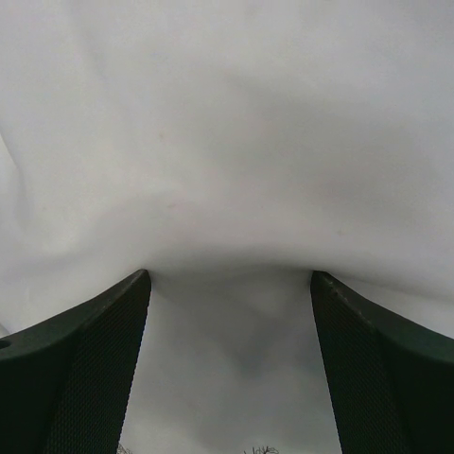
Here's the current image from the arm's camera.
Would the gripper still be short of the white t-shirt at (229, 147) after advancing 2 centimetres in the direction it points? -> Yes.
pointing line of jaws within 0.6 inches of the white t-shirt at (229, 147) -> No.
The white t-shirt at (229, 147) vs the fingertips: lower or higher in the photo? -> Higher.
